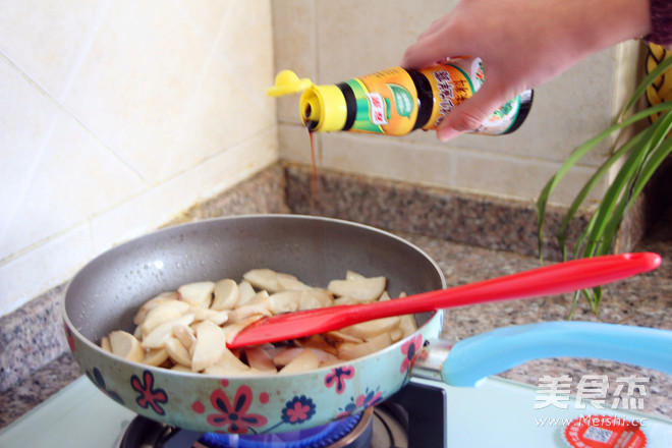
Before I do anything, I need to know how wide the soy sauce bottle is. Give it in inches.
2.0
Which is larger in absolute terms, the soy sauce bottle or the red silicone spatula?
red silicone spatula
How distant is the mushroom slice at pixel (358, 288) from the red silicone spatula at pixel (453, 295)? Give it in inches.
7.5
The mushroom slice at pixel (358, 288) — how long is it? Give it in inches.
1.9
